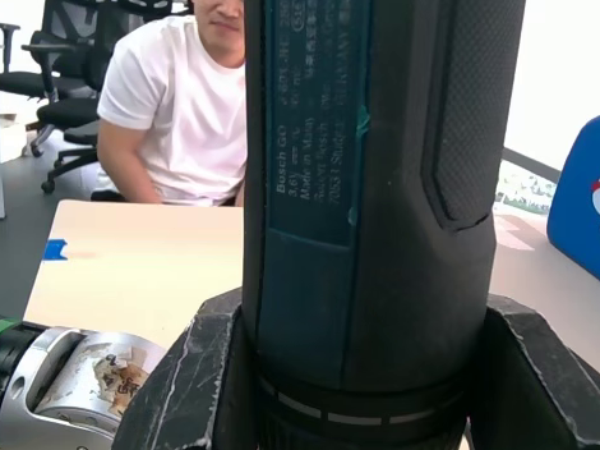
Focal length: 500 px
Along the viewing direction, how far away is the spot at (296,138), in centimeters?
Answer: ~6.1 centimeters.
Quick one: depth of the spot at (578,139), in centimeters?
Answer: ~68.7 centimeters.
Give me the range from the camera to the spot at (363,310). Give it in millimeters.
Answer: ~63 millimeters.
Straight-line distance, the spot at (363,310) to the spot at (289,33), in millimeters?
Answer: ~34 millimeters.
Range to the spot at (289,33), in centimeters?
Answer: ~5.9 centimeters.
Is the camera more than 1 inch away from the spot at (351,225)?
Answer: Yep.
